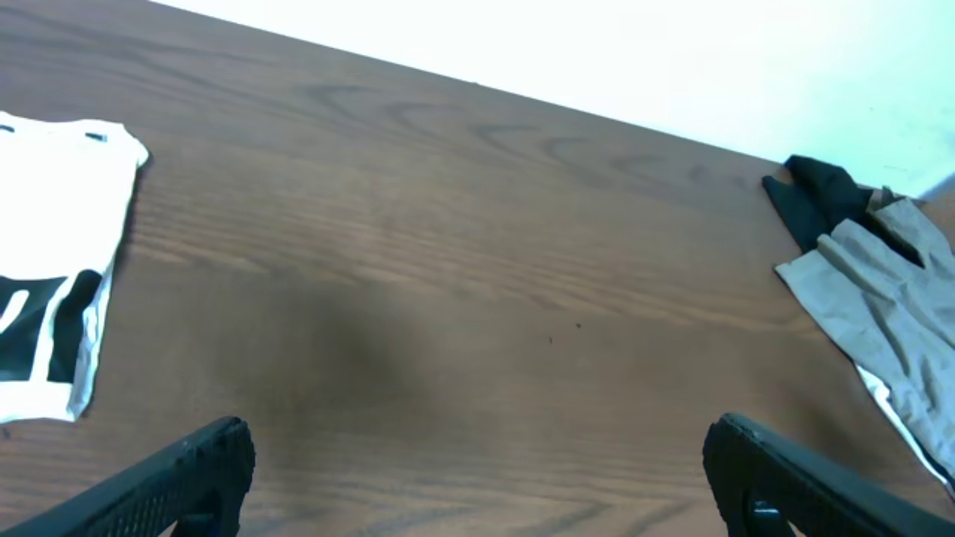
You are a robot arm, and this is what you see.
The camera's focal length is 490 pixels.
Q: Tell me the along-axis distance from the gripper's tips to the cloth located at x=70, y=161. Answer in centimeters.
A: 29cm
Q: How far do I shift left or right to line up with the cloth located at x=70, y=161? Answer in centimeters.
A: left: 31cm
